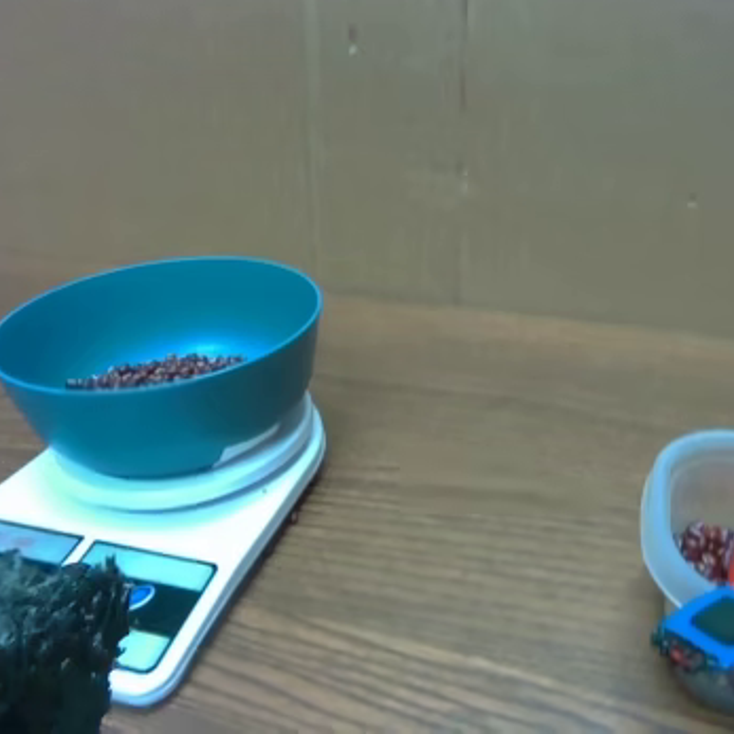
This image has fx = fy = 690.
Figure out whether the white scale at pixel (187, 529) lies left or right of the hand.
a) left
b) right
a
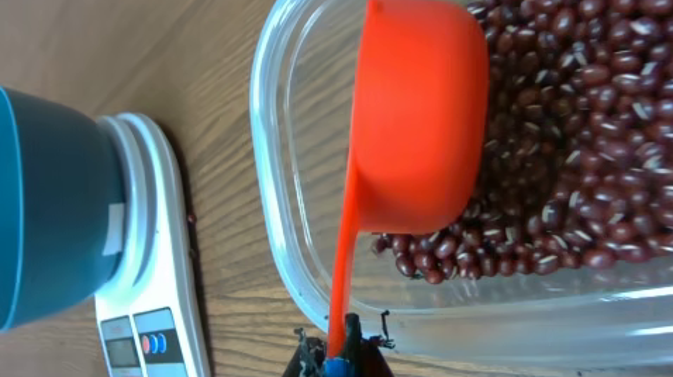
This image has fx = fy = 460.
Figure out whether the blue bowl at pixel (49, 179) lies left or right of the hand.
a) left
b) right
a
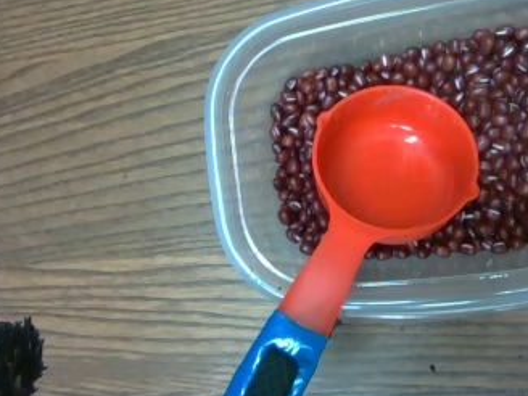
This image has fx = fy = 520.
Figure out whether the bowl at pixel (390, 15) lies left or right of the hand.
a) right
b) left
a
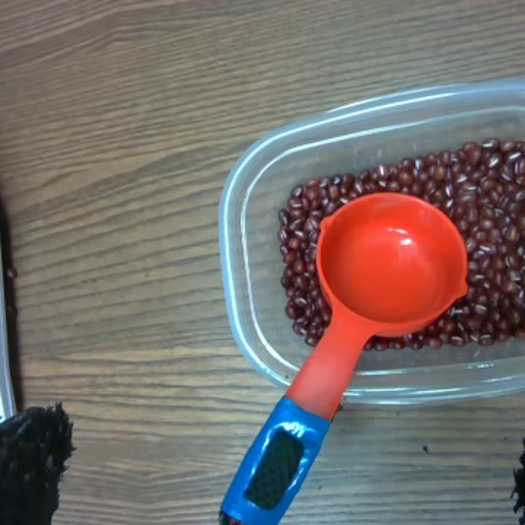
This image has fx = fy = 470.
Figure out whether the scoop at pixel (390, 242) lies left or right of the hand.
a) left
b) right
b
